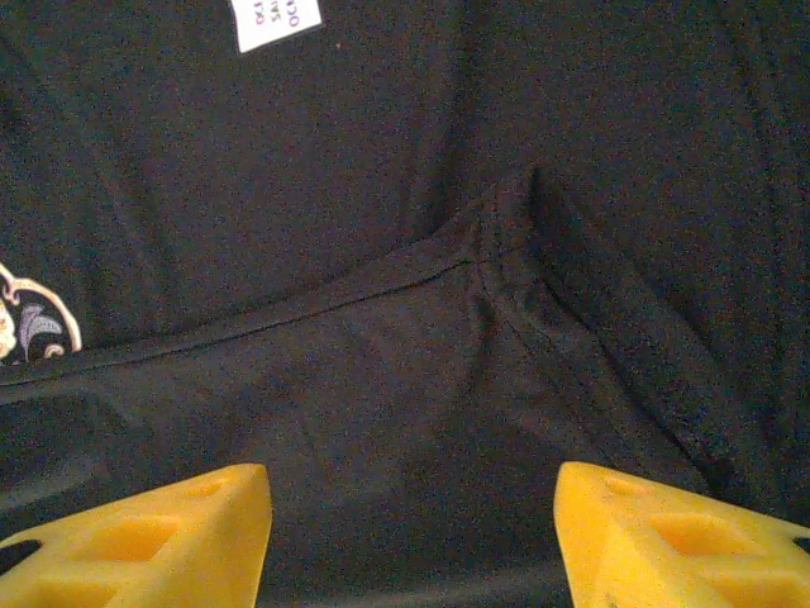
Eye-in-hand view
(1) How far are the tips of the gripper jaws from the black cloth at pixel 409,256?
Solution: 3.5 inches
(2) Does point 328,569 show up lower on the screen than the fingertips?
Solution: yes
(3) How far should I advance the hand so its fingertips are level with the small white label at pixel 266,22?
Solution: 5.2 inches
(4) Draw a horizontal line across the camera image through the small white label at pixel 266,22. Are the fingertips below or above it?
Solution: below
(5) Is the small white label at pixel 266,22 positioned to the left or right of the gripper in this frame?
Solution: left
